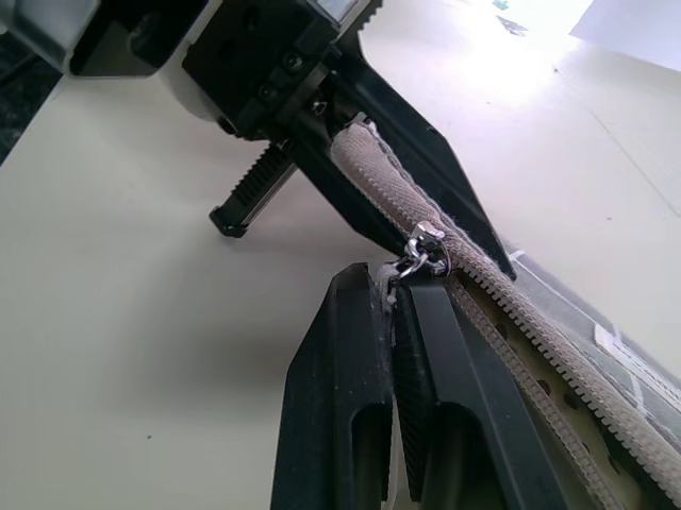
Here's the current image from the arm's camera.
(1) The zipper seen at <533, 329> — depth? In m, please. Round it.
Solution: 0.08 m.
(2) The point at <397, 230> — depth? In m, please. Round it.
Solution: 0.10 m.
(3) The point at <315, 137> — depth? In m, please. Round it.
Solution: 0.11 m.
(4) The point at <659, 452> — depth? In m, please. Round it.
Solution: 0.07 m.
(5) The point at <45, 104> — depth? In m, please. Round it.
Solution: 0.19 m.
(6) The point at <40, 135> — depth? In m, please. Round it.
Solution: 0.18 m.
